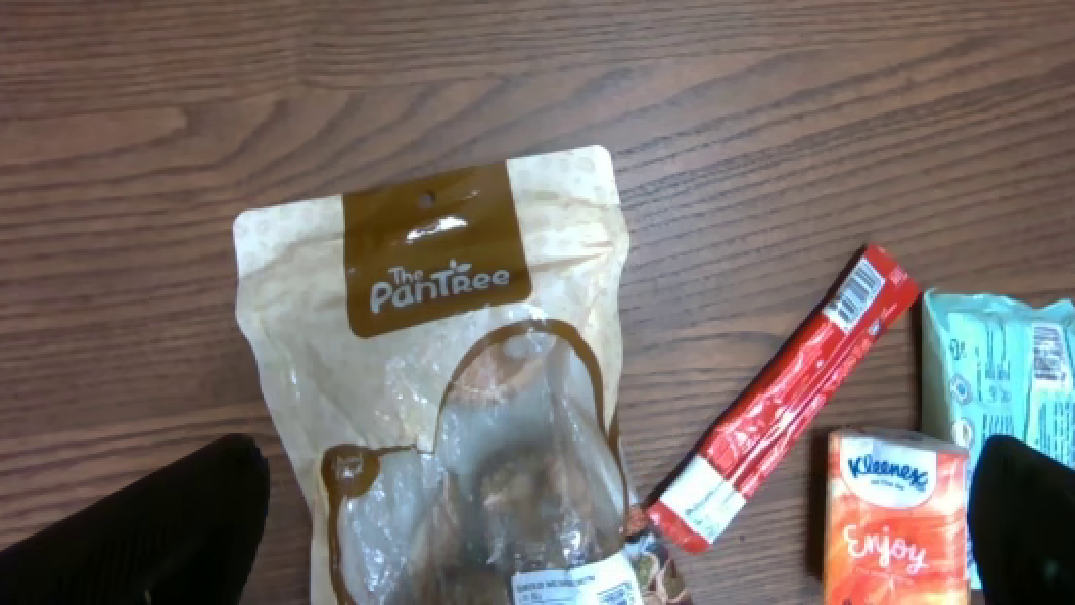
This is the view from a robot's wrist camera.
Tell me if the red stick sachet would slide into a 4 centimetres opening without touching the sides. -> Yes.
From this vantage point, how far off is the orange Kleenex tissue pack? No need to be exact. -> 27 centimetres.
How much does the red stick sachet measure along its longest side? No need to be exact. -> 16 centimetres.
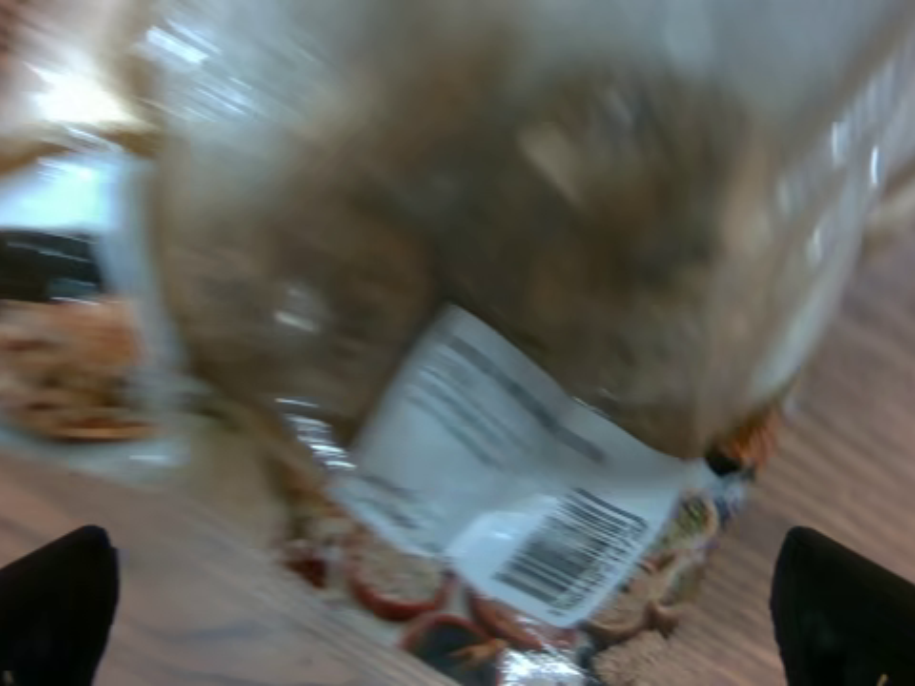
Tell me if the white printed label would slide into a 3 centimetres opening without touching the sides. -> No.
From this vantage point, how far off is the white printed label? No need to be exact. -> 10 centimetres.
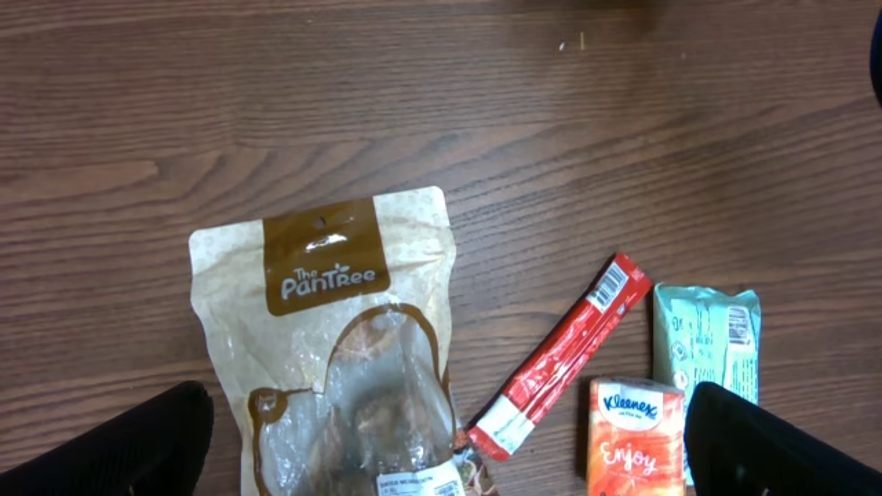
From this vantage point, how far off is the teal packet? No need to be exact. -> 30 centimetres.
